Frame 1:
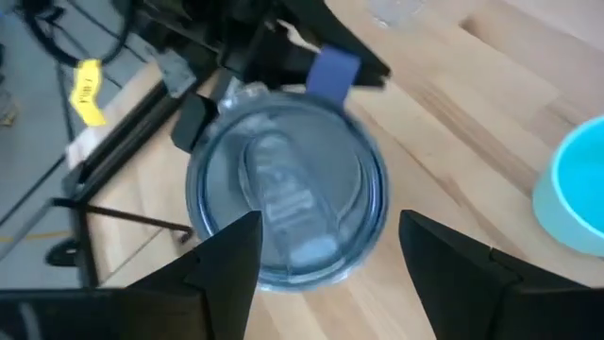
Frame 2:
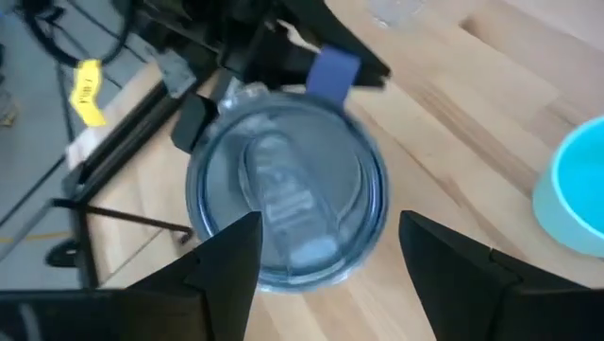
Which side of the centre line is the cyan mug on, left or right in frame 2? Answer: Right
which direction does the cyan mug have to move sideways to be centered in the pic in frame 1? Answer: Left
